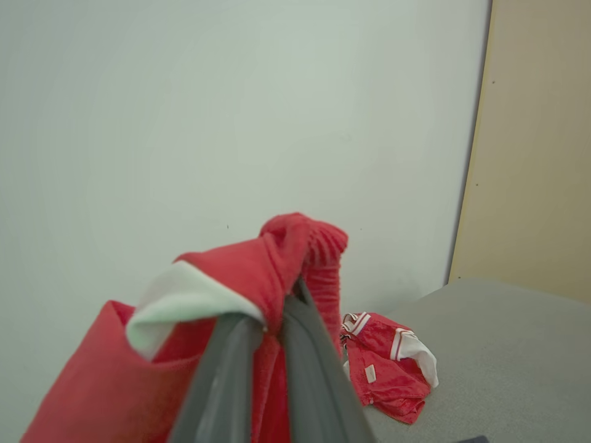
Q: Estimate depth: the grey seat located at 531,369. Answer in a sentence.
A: The grey seat located at 531,369 sits 61.5 cm from the camera.
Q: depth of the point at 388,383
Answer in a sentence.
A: Looking through the camera, the point at 388,383 is about 52.3 cm away.
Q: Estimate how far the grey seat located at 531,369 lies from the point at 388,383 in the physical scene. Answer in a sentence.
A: Between the point at 388,383 and the grey seat located at 531,369, the distance is 32.1 cm.
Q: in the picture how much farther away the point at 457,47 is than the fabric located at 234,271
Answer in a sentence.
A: How much farther the point at 457,47 is than the fabric located at 234,271 from the camera: 129.5 cm.
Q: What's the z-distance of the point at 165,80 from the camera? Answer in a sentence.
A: The point at 165,80 lies at roughly 56.7 cm from the camera.
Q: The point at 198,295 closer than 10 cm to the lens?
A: yep
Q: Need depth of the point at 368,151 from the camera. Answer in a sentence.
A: The image puts the point at 368,151 at a depth of 105.6 cm.
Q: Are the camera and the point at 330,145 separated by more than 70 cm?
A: yep
